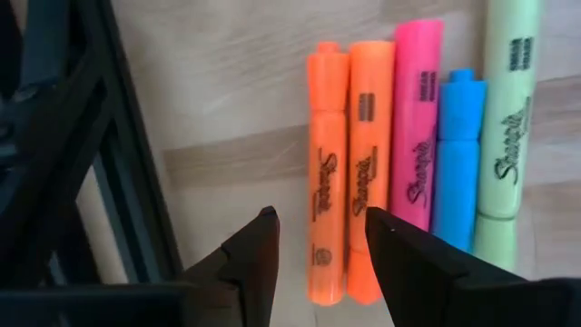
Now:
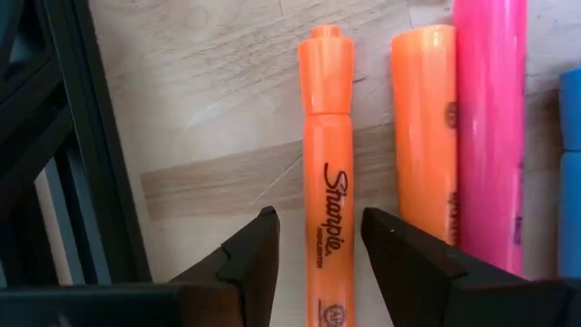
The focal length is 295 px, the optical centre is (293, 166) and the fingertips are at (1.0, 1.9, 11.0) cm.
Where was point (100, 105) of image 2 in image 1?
[129, 94]
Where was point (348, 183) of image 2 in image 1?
[338, 162]
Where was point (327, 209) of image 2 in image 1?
[320, 180]
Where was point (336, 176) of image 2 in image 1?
[327, 157]
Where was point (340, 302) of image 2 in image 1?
[328, 246]
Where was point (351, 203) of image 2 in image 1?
[340, 176]
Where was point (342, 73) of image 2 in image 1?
[339, 81]
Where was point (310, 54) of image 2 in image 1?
[316, 66]
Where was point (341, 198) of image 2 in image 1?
[331, 173]
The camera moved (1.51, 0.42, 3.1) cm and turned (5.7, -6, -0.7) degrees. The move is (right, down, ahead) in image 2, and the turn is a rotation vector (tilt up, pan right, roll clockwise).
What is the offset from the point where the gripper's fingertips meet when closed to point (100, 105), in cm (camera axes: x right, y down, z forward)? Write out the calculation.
Match in image 1: (129, 94)
Lens distortion: small
Without the rotation = (129, 94) rotated by (-5.7, 6, 0.7) degrees = (171, 126)
Parallax in x = 171 - 100 = 71 px
Pixels from centre = 171 - 293 = -122 px
Depth = (focal length × move right - pixels from centre × move ahead) / parallax = (295 × 1.51 - (-122) × 3.1) / 71 = (445.45 - (-378.2)) / 71 = 823.65 / 71 = 11.6 cm
Right of the camera = (x - centre x) × depth / focal length = (100 - 293) × 11.6 / 295 = -7.6 cm
Down from the camera = (y - centre y) × depth / focal length = (105 - 166) × 11.6 / 295 = -2.4 cm
Offset = (right, down, depth) - fingertips = (-7.6, -2.4, 11.6) - (1.0, 1.9, 11.0) = (-8.6, -4.3, 0.6) cm
Would the fingertips close on that exact spot? no
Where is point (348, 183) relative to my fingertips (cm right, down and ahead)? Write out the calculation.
Match in image 1: (338, 162)
Lens distortion: small
Without the rotation = (338, 162) rotated by (-5.7, 6, 0.7) degrees = (370, 192)
Parallax in x = 370 - 348 = 22 px
Pixels from centre = 370 - 293 = 77 px
Depth = (focal length × move right - pixels from centre × move ahead) / parallax = (295 × 1.51 - 77 × 3.1) / 22 = (445.45 - 238.7) / 22 = 206.75 / 22 = 9.4 cm
Right of the camera = (x - centre x) × depth / focal length = (348 - 293) × 9.4 / 295 = 1.8 cm
Down from the camera = (y - centre y) × depth / focal length = (183 - 166) × 9.4 / 295 = 0.5 cm
Offset = (right, down, depth) - fingertips = (1.8, 0.5, 9.4) - (1.0, 1.9, 11.0) = (0.8, -1.4, -1.6) cm
Would the fingertips close on that exact spot? no
